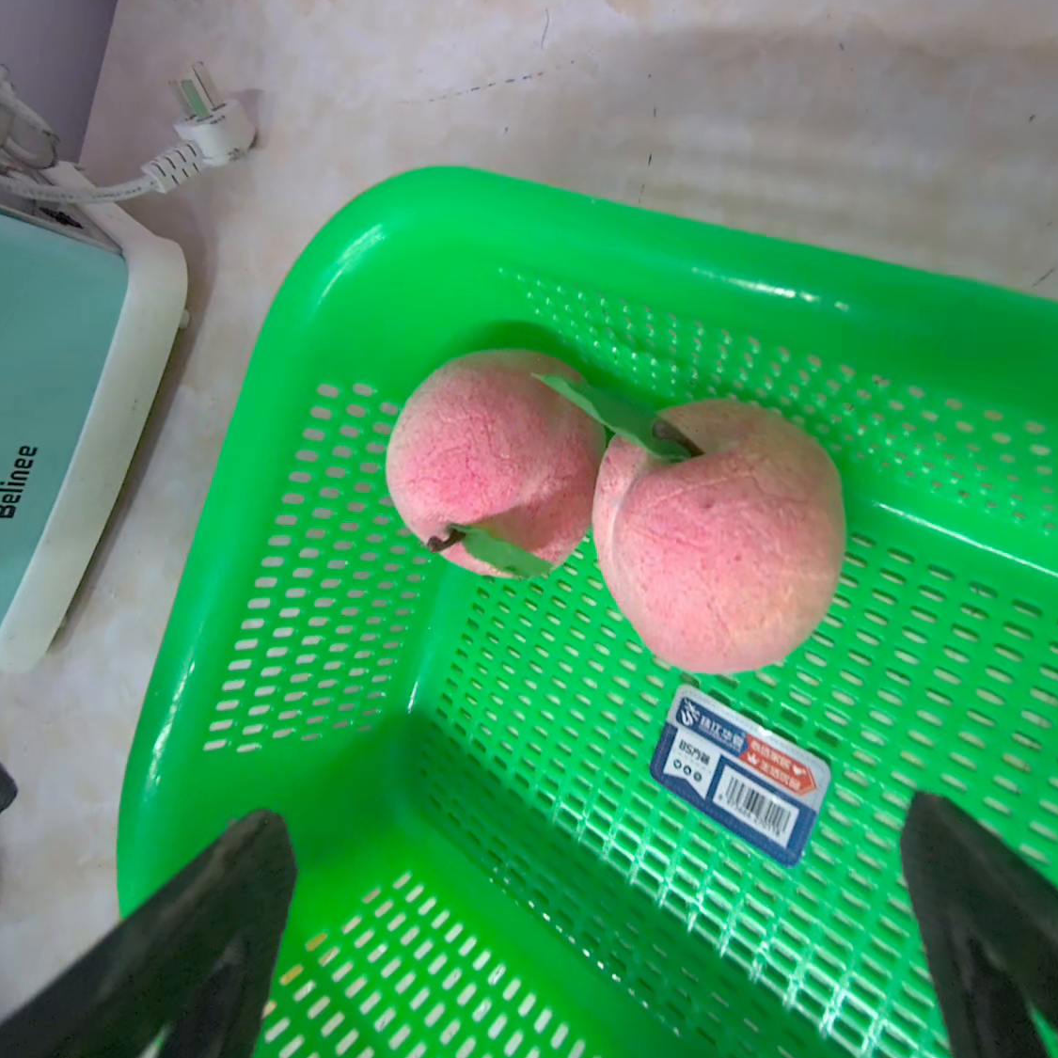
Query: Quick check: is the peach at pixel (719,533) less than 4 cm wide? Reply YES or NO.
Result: NO.
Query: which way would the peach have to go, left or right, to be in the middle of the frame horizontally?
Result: left
